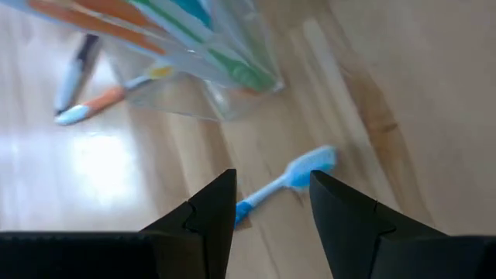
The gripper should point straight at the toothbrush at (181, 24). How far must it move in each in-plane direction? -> Left 44 mm; up 68 mm
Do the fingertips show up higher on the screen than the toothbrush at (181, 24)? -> No
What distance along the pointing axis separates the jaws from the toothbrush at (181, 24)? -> 41 mm
